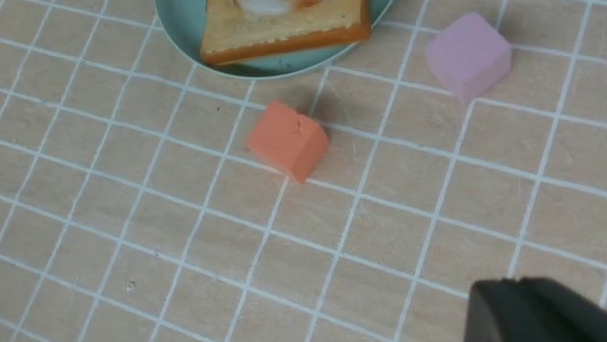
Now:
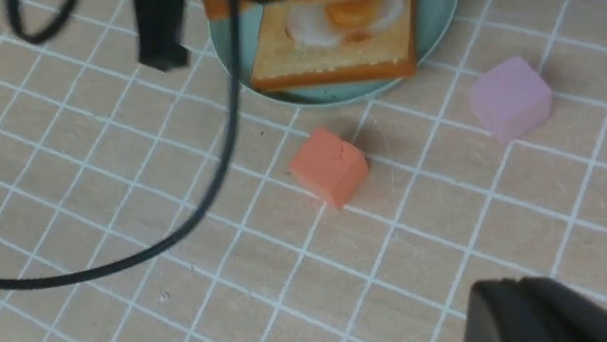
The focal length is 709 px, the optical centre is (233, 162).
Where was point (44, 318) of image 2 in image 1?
[10, 318]
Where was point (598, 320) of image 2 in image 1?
on the gripper
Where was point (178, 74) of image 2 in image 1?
[127, 51]
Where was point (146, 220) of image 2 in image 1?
[106, 208]
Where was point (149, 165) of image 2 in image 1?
[105, 150]
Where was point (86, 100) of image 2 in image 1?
[34, 86]
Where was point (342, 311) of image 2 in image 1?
[311, 289]
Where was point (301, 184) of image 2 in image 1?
[261, 160]
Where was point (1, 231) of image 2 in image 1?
out of view
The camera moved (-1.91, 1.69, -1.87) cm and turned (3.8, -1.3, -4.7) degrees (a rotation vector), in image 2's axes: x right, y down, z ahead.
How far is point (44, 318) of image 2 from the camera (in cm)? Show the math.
In image 1: (10, 318)
Lens distortion: small
Corrected for the turn = (10, 318) rotated by (-3.8, 1.3, 4.7) degrees = (10, 348)
Disparity in x = 10 - 44 = -34 px
Pixels from centre = 10 - 233 = -223 px
Depth = (focal length · move right - pixels from centre · move ahead) / disparity = (709 · (-1.91) - (-223) · (-1.87)) / (-34) = (-1354.19 - 417.01) / (-34) = -1771.2 / (-34) = 52.1 cm
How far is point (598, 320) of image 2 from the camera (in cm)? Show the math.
In image 1: it moves with the camera, so can't triangulate
Depth by eye ≈ 9.6 cm
